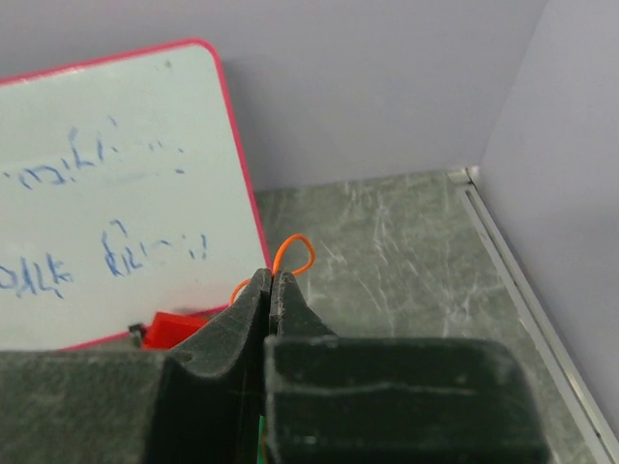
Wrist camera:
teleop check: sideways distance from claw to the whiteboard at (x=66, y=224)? Left: 24.0 cm
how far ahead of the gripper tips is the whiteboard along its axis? 21.4 cm
